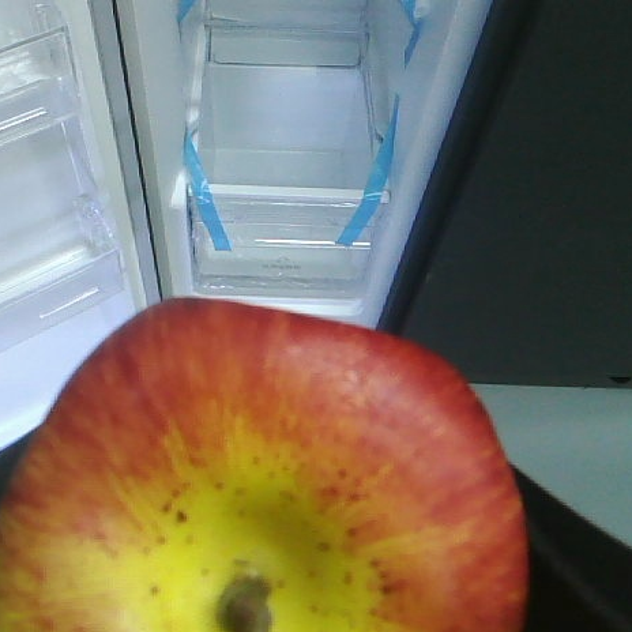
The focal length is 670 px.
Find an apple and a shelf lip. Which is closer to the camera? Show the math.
Apple: at (258, 478), depth ≈ 8.3 cm
Shelf lip: at (286, 192), depth ≈ 96.7 cm
Compare the depths: 8.3 < 96.7
Answer: apple
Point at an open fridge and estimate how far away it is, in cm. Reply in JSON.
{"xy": [286, 123], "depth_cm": 125.1}
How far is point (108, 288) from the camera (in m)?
0.853
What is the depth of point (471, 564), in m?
0.080
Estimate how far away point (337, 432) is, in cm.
8.4
